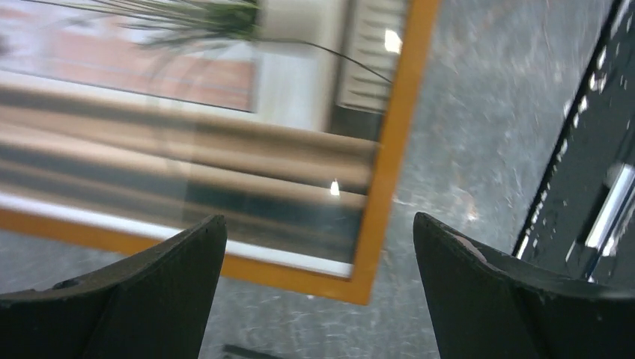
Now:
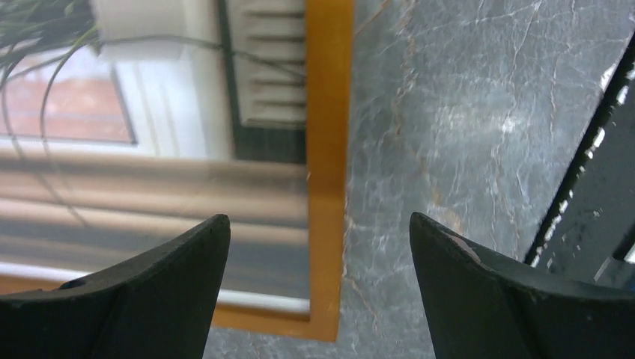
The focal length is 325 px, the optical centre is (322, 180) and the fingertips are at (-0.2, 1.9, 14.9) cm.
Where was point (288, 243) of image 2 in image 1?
[346, 208]
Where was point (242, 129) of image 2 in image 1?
[338, 109]
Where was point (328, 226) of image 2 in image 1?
[381, 200]
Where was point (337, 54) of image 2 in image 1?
[418, 68]
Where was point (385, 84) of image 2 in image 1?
[435, 95]
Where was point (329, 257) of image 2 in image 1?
[376, 227]
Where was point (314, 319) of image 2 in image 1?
[353, 282]
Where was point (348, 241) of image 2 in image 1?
[389, 214]
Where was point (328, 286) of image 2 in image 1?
[370, 253]
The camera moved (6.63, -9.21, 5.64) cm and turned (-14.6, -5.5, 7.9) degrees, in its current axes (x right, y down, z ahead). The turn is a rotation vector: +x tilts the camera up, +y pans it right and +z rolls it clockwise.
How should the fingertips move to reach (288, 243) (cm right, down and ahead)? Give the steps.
Same point in image 1: (346, 208)
Lens distortion: small
Without the rotation = (346, 208) rotated by (14.6, 5.5, -7.9) degrees = (376, 119)
Shift in y = 119 − 243 = -124 px
Pixels from centre = 119 − 180 = -61 px
Depth = (focal length × move down − pixels from centre × move ahead) ÷ shift = (325 × (-9.21) − (-61) × 5.64) ÷ (-124) = (-2993.25 − (-344.04)) ÷ (-124) = -2649.21 ÷ (-124) = 21.4 cm
Right of the camera = (x − centre x) × depth ÷ focal length = (288 − 322) × 21.4 ÷ 325 = -2.2 cm
Down from the camera = (y − centre y) × depth ÷ focal length = (243 − 180) × 21.4 ÷ 325 = 4.1 cm
From the fingertips = (right, down, depth) − fingertips = (-2.2, 4.1, 21.4) − (-0.2, 1.9, 14.9) = (-2.0, 2.2, 6.5) cm
Between the fingers? no
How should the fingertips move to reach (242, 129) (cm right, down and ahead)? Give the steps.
Same point in image 1: (338, 109)
Lens distortion: small
Without the rotation = (338, 109) rotated by (14.6, 5.5, -7.9) degrees = (356, 10)
Shift in y = 10 − 129 = -119 px
Pixels from centre = 10 − 180 = -170 px
Depth = (focal length × move down − pixels from centre × move ahead) ÷ shift = (325 × (-9.21) − (-170) × 5.64) ÷ (-119) = (-2993.25 − (-958.8)) ÷ (-119) = -2034.45 ÷ (-119) = 17.1 cm
Right of the camera = (x − centre x) × depth ÷ focal length = (242 − 322) × 17.1 ÷ 325 = -4.2 cm
Down from the camera = (y − centre y) × depth ÷ focal length = (129 − 180) × 17.1 ÷ 325 = -2.7 cm
From the fingertips = (right, down, depth) − fingertips = (-4.2, -2.7, 17.1) − (-0.2, 1.9, 14.9) = (-4.0, -4.6, 2.2) cm
Between the fingers? no
